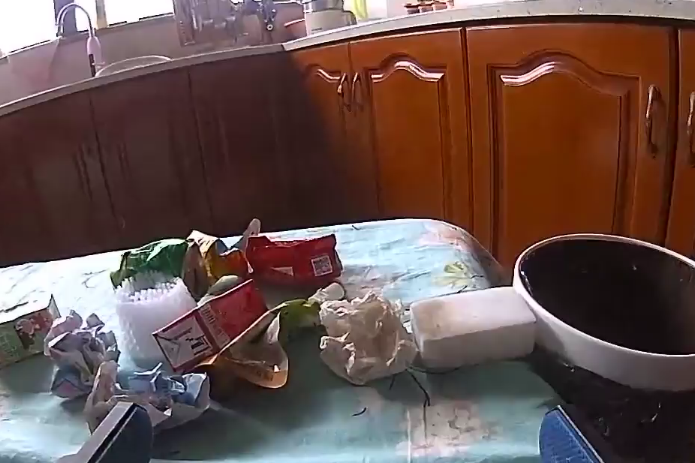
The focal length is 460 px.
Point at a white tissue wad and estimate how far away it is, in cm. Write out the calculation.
Position in the image: (365, 335)
Edges: (319, 349), (405, 328)
Size in pixels = sqrt((405 - 319)**2 + (349 - 328)**2) = 89 px
Actual size ~ 5.7 cm
Distance = focal length * actual size / size in pixels = 460 * 5.7 / 89 = 29.5 cm
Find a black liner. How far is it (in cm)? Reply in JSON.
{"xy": [632, 313], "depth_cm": 38.5}
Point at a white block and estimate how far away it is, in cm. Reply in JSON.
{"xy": [474, 324], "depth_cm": 28.2}
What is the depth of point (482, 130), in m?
0.87
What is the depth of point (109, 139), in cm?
133.0
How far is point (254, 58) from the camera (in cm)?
146.7
